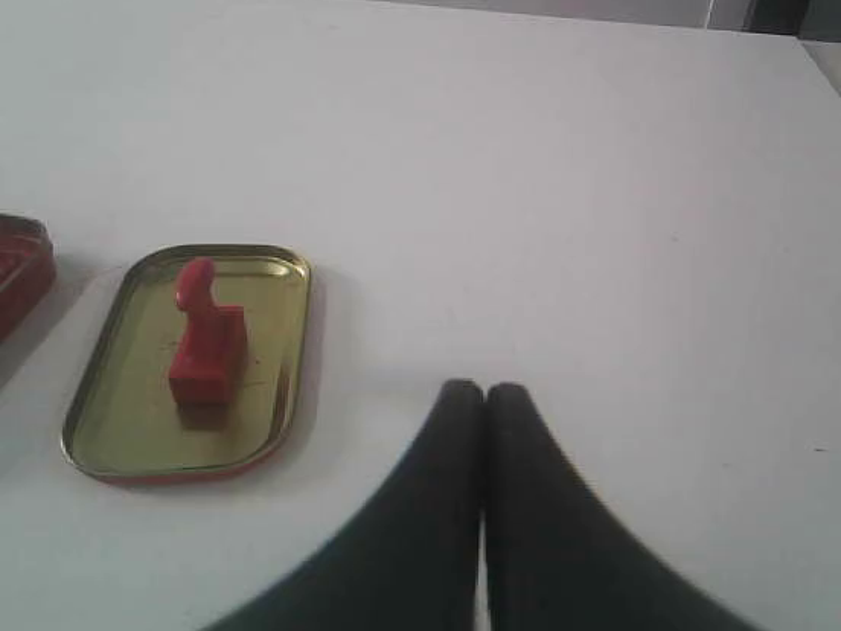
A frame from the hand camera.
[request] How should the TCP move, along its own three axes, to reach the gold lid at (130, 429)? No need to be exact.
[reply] 0.14 m to the left; 0.11 m down; 0.16 m forward.
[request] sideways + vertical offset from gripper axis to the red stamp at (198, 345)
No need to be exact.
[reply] 0.12 m to the left; 0.08 m down.
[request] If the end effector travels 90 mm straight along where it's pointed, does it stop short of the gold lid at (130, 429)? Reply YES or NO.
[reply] YES.
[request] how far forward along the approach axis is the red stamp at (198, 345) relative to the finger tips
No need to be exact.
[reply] 0.18 m.
